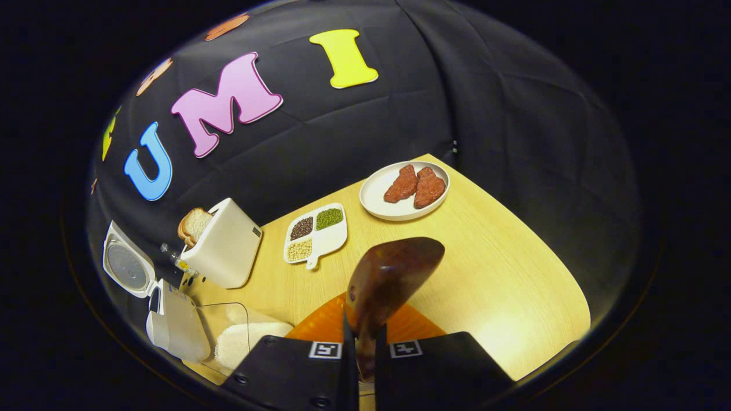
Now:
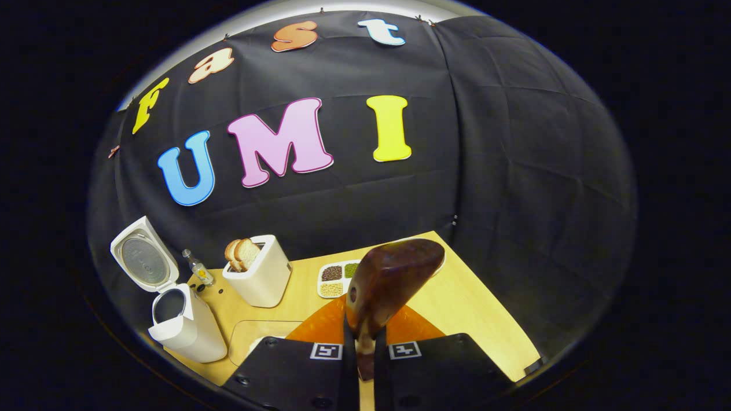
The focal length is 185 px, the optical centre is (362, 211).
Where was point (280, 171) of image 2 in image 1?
[228, 128]
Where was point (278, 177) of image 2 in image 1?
[227, 135]
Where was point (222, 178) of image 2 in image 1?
[177, 159]
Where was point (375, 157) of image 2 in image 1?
[334, 85]
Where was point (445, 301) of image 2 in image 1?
[465, 247]
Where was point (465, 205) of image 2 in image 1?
[463, 129]
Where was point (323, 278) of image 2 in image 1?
[292, 236]
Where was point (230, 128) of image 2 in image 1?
[173, 110]
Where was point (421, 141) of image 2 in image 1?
[386, 64]
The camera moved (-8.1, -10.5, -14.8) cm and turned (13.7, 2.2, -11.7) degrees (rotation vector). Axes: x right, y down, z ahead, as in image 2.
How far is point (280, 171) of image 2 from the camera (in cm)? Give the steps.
Same point in image 1: (228, 128)
Lens distortion: too large to triangulate
Depth by eye ≈ 60.7 cm
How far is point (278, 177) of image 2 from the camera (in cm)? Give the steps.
Same point in image 1: (227, 135)
Lens distortion: too large to triangulate
Depth by eye ≈ 61.1 cm
